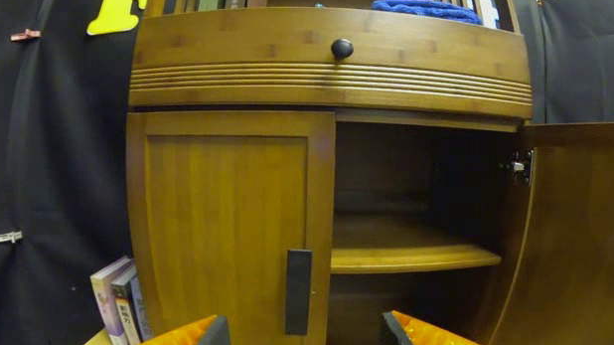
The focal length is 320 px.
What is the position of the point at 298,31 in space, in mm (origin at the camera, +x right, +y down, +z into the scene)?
(-10, -201, 363)

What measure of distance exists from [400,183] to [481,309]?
402 millimetres

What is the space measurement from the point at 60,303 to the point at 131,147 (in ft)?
3.05

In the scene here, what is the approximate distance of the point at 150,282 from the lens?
15.96 inches

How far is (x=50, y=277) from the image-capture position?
2.477 feet

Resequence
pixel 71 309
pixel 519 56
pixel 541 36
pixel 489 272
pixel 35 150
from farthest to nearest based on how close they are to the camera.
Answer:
pixel 541 36 → pixel 71 309 → pixel 35 150 → pixel 489 272 → pixel 519 56

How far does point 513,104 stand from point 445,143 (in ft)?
0.96

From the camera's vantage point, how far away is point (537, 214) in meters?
0.32

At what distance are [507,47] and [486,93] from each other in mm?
95

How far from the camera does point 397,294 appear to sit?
78.1cm

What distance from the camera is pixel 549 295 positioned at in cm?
27.3

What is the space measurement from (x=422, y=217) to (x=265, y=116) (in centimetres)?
46.5

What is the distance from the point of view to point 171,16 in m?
0.37

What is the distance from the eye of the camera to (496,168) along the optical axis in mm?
429

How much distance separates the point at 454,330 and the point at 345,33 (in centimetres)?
61.3

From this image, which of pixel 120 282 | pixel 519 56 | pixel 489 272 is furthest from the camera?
pixel 120 282

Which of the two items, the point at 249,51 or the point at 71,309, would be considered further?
the point at 71,309

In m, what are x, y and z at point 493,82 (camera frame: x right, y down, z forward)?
(0.248, -0.135, 0.355)

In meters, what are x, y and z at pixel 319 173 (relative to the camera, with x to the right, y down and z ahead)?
(0.015, 0.001, 0.389)

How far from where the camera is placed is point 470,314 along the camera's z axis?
1.490ft

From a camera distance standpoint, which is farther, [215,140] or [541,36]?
[541,36]

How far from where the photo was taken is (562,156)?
0.28 m

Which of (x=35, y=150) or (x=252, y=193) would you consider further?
(x=35, y=150)
